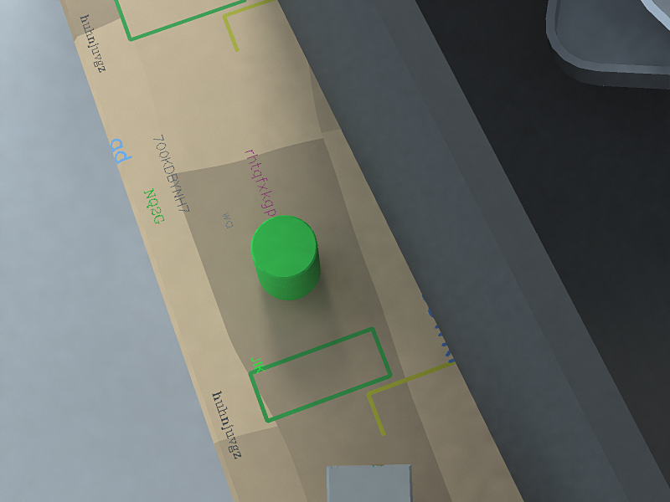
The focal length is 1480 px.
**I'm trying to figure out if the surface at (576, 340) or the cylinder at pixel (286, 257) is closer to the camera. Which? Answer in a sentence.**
I'd say the surface at (576, 340).

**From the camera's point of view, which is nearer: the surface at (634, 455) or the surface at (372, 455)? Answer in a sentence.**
That's the surface at (634, 455).

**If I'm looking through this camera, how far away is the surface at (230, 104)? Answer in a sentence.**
The camera is 586mm from the surface at (230, 104).

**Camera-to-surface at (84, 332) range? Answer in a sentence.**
I'd say 1310mm.

